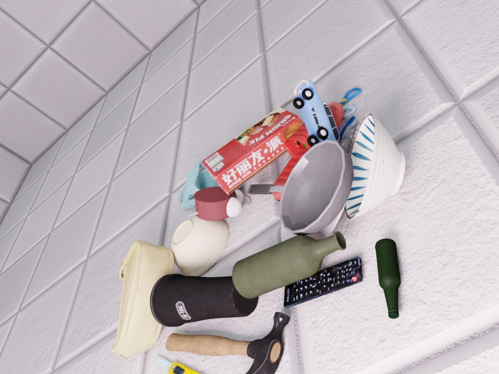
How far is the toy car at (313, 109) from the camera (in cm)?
95.6
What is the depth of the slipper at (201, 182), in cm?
123.3
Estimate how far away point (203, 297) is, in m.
0.864
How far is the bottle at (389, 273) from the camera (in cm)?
69.3
